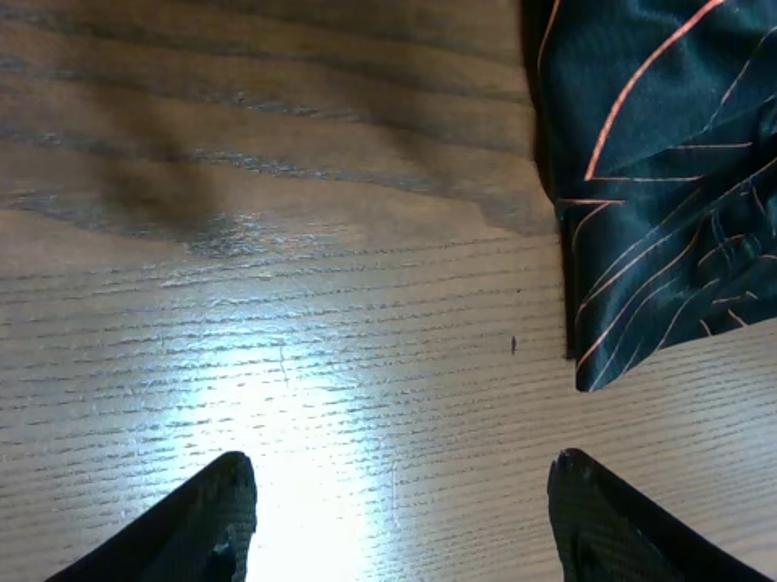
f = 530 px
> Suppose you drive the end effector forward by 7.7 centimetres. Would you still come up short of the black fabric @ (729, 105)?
yes
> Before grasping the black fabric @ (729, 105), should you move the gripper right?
yes
